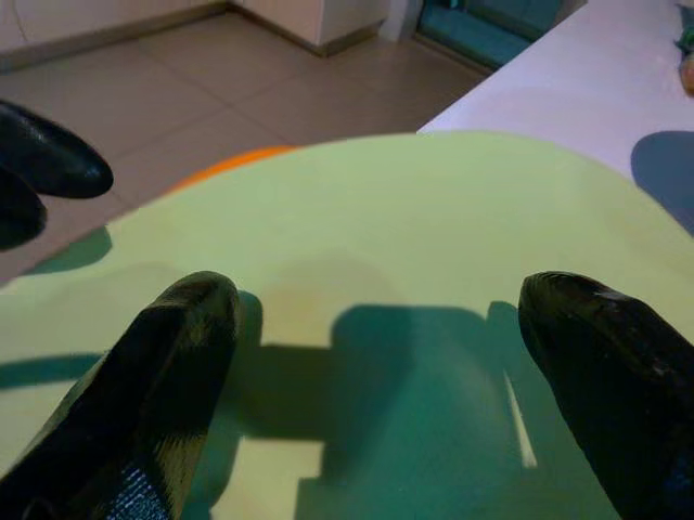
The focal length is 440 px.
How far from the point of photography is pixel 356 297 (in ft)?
0.400

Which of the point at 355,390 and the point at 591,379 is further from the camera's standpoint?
the point at 355,390

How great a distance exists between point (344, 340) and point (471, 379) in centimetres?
3.4

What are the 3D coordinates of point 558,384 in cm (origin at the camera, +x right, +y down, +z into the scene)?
(4.3, 2.6, 8.5)

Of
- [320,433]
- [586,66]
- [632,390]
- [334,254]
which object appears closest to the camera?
[632,390]

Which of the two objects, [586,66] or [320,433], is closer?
[320,433]

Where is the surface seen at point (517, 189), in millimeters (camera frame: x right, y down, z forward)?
(63, -23, 155)

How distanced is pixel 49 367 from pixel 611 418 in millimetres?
113

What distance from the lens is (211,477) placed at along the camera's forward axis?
3.45 inches

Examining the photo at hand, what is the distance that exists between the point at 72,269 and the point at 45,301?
0.039 ft

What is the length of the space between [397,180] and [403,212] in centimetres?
1.4

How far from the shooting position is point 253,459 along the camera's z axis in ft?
0.301

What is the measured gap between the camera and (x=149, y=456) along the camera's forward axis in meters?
0.061

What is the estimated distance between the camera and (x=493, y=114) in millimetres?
251

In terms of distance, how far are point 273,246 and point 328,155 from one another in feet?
0.138

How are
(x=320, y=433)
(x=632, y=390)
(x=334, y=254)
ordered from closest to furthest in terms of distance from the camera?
(x=632, y=390) → (x=320, y=433) → (x=334, y=254)

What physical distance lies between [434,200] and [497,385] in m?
0.064

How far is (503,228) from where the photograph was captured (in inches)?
5.68

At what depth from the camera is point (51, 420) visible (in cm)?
5.9

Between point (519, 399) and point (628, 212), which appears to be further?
point (628, 212)

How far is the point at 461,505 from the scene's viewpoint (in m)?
0.092

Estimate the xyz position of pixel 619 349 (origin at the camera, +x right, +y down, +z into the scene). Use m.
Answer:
(0.045, 0.016, 0.069)

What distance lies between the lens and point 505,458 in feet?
0.325
